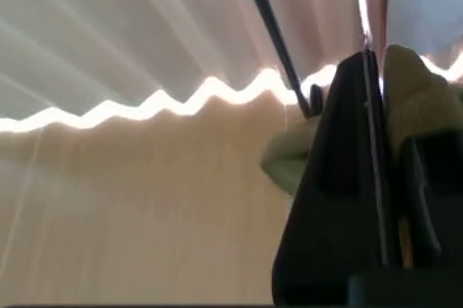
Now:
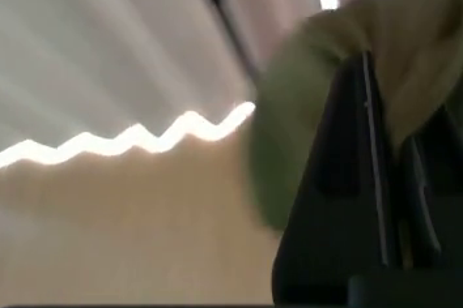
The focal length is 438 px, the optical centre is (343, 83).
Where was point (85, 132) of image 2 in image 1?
[109, 100]
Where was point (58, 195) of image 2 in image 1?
[87, 157]
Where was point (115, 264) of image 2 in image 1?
[142, 225]
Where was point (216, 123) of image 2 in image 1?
[239, 89]
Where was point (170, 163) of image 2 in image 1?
[198, 127]
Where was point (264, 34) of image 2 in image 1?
[292, 2]
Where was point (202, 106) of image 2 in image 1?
[226, 71]
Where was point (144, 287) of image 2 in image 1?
[170, 249]
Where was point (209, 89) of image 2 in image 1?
[235, 57]
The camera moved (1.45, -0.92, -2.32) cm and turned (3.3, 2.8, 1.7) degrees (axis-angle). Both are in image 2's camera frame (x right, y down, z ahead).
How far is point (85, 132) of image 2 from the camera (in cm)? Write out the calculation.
Same point in image 1: (109, 100)
Lens distortion: small
Without the rotation = (109, 100) rotated by (-3.3, -2.8, -1.7) degrees = (81, 134)
Disparity in x = 81 − 85 = -4 px, too small to triangulate
Depth ≈ 134.9 cm
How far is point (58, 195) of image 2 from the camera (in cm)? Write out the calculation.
Same point in image 1: (87, 157)
Lens distortion: small
Without the rotation = (87, 157) rotated by (-3.3, -2.8, -1.7) degrees = (57, 194)
Disparity in x = 57 − 58 = -1 px, too small to triangulate
Depth ≈ 133.5 cm
